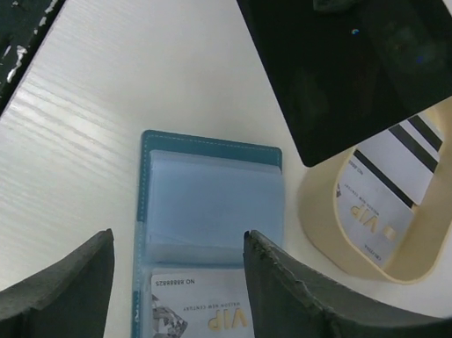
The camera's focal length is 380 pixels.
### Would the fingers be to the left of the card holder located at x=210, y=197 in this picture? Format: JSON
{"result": true}

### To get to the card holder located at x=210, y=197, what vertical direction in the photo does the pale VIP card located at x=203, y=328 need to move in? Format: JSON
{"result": "up"}

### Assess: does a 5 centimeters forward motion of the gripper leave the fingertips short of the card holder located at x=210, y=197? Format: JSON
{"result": true}

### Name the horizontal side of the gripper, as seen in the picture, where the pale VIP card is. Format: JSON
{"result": "right"}

